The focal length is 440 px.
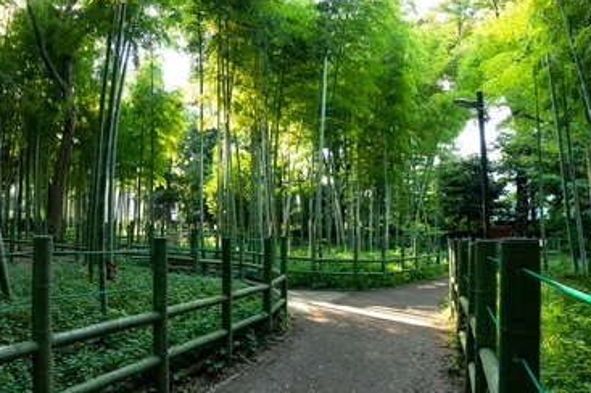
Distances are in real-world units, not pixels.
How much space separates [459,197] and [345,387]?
22.1 metres

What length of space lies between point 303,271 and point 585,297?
8692 millimetres

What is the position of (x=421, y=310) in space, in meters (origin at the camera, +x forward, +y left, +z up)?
(7.01, -1.91, -1.77)

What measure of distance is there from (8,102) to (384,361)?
9152 mm

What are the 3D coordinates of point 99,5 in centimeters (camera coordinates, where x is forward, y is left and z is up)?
(721, 334, 322)

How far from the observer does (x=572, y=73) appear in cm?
691

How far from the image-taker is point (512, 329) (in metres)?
1.28

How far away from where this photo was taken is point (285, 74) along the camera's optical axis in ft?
30.6

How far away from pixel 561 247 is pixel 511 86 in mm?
14336

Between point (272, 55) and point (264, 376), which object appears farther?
point (272, 55)

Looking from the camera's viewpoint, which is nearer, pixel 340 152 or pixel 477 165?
pixel 340 152

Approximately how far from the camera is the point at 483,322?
2100 mm

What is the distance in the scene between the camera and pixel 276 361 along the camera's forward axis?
158 inches

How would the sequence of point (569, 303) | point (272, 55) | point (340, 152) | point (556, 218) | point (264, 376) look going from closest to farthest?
point (264, 376) < point (569, 303) < point (272, 55) < point (340, 152) < point (556, 218)

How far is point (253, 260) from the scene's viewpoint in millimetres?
8503

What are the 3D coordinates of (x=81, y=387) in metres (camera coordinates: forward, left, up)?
(2.30, 1.20, -1.07)

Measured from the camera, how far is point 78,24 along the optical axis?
7563 millimetres

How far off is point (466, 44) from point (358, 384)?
1200 cm

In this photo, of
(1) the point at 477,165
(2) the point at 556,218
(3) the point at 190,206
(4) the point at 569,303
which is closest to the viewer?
(4) the point at 569,303

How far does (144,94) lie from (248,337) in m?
10.6

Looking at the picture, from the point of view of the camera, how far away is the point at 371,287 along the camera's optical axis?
9330mm

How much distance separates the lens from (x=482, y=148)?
800 cm

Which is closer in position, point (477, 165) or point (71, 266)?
point (71, 266)
